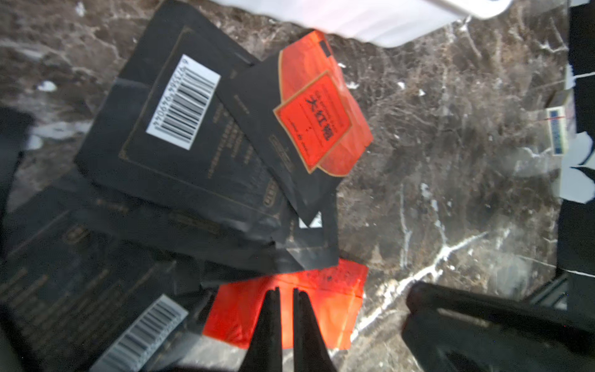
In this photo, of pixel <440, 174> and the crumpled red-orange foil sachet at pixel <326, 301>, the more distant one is pixel <440, 174>.
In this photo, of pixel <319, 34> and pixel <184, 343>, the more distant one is pixel <319, 34>.
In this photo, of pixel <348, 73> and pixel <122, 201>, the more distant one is pixel <348, 73>.
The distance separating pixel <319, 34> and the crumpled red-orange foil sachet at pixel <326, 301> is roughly 15 centimeters.
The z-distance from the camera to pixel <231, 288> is 10 centimeters.
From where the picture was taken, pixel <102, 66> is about 8 centimeters away.
